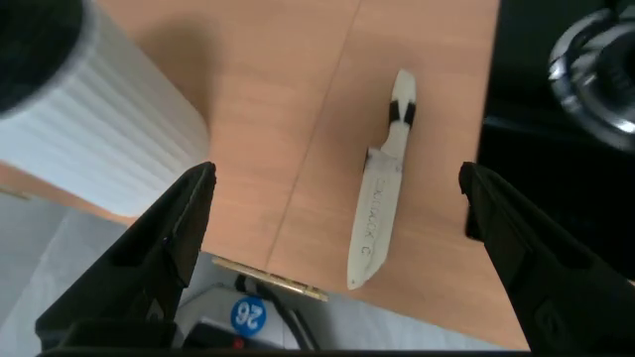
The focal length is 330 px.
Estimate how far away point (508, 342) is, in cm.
31.7
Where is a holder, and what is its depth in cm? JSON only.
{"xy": [99, 129], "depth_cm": 26.8}
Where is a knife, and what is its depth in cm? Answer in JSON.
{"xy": [383, 188], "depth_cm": 37.2}
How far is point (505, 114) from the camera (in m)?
0.401
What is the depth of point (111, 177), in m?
0.313
